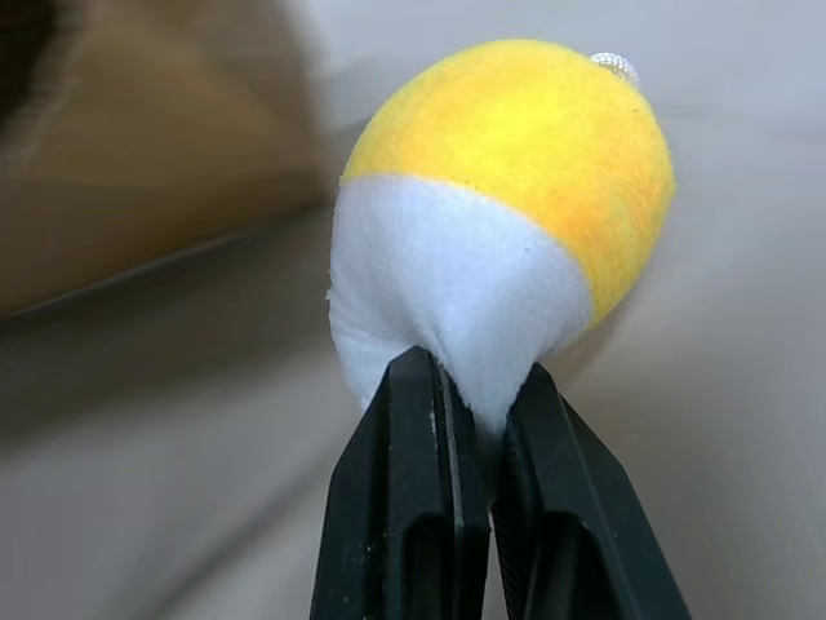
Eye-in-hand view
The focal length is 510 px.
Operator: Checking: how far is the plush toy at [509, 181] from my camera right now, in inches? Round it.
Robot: Around 3 in.
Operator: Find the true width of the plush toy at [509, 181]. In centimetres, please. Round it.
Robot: I'd put it at 6 cm.
